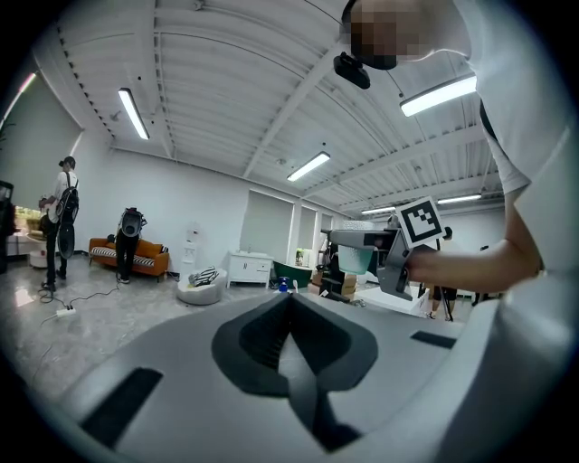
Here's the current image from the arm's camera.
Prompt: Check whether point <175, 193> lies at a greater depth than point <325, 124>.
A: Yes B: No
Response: A: Yes

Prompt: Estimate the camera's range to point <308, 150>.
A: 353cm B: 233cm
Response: B: 233cm

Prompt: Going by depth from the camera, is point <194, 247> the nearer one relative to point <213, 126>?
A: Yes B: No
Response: B: No

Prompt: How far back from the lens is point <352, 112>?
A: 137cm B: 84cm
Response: A: 137cm

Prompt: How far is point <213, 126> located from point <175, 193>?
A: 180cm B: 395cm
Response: A: 180cm

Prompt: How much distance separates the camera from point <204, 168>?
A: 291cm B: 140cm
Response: A: 291cm

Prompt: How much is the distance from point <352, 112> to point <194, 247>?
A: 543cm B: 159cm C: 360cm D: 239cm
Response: C: 360cm

